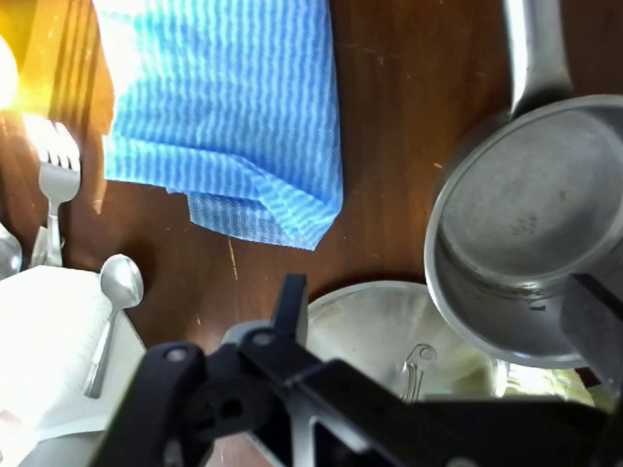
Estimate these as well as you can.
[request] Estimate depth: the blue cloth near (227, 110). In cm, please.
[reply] 30.2 cm
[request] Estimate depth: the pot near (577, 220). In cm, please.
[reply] 30.5 cm
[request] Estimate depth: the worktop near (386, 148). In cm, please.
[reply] 30.9 cm
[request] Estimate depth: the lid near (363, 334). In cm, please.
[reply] 36.2 cm
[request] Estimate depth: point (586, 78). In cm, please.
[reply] 27.6 cm
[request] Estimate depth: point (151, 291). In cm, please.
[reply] 37.5 cm
